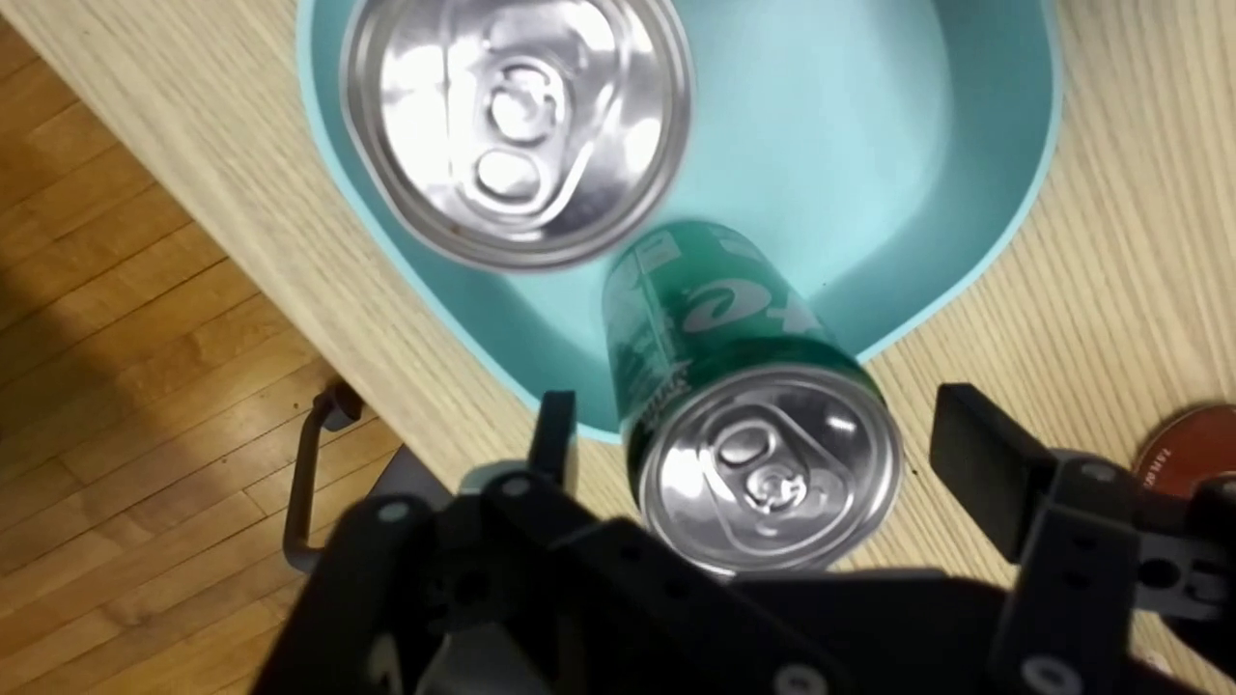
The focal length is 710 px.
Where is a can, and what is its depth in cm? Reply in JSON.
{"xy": [517, 97], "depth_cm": 11.0}
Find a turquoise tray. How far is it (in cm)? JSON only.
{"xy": [873, 131], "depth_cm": 22.6}
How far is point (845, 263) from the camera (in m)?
0.244
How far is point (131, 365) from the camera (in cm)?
98.9
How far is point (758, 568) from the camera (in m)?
0.153
